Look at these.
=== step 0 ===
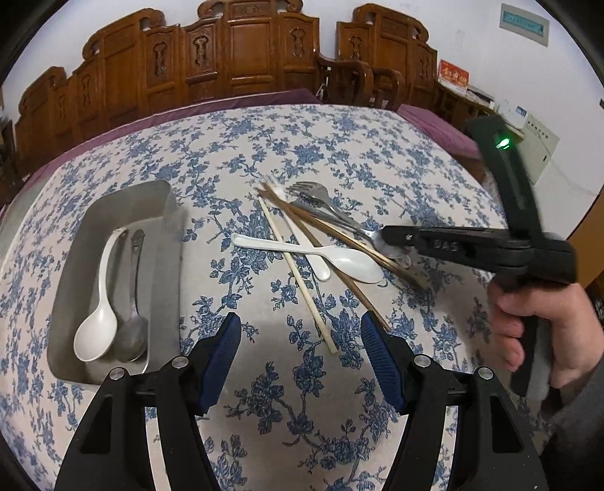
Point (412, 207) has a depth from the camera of 29.1 centimetres.
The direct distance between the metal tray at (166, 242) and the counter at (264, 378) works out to 14.0 centimetres.
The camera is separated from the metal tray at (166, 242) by 17.9 centimetres.
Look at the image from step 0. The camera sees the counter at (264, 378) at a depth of 15.8 centimetres.
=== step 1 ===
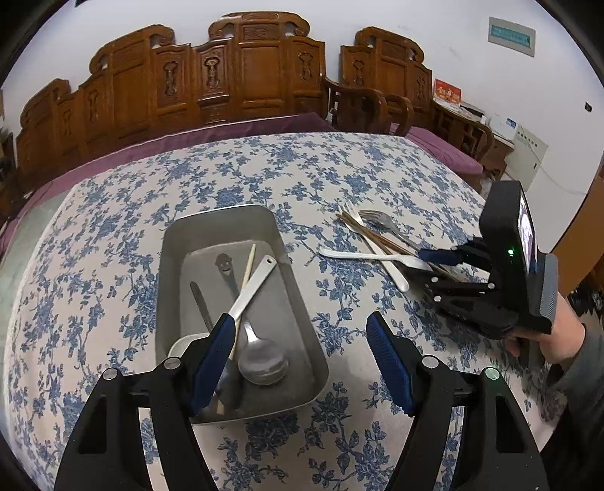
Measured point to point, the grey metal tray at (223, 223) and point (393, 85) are 147.2 centimetres apart.
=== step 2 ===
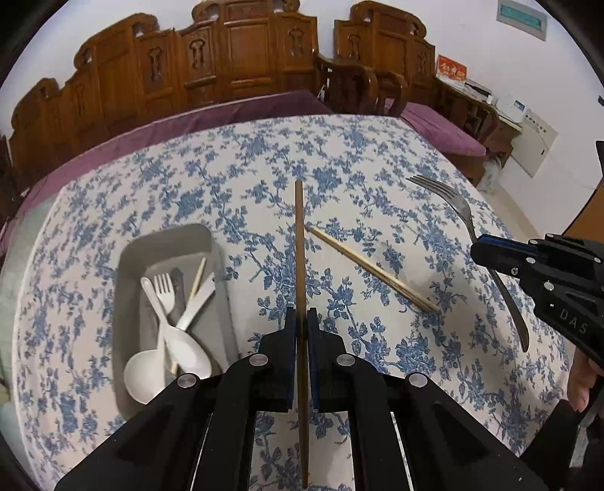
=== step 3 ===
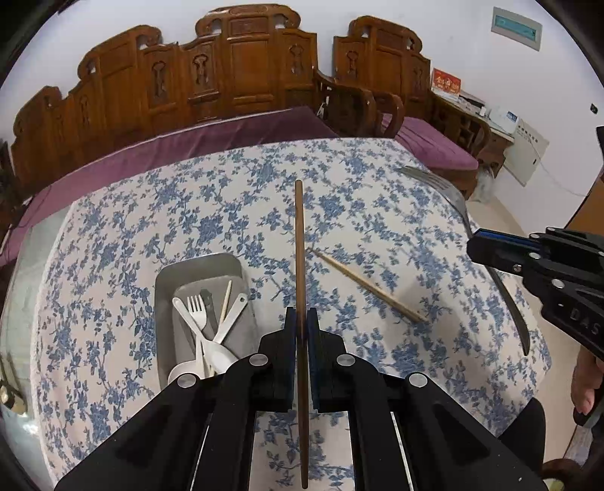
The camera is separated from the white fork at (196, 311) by 29.2 centimetres.
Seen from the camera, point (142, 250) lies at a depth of 35.5 centimetres.
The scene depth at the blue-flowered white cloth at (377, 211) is 44.1 centimetres.
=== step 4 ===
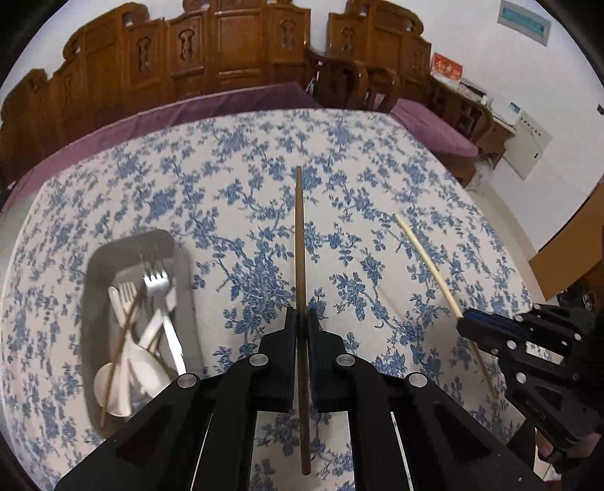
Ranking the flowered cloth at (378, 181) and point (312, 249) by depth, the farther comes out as the flowered cloth at (378, 181).
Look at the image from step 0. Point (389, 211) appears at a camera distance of 27.9 centimetres.
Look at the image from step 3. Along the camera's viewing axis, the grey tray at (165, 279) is 28.4 centimetres out.
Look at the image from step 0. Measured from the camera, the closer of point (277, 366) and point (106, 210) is point (277, 366).
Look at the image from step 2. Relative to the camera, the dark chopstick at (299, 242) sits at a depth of 15.3 centimetres.
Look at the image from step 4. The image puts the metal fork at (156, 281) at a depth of 21.3 centimetres.
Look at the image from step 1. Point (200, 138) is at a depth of 83.1 centimetres.
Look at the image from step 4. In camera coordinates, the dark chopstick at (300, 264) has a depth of 14.5 centimetres.
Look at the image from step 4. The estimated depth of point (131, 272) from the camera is 23.5 centimetres.
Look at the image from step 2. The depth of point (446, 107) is 100.1 centimetres.
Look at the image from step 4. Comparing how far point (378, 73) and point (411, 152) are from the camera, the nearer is point (411, 152).
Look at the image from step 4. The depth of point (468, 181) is 102.3 centimetres.
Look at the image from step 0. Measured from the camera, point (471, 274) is 22.9 centimetres away.
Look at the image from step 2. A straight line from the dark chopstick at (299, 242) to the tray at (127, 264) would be 22.0 centimetres long.
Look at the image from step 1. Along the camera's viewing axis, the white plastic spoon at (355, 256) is 28.0 centimetres out.
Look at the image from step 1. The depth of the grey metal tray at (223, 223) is 26.0 centimetres.
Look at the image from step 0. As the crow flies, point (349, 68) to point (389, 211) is 68.8 centimetres.
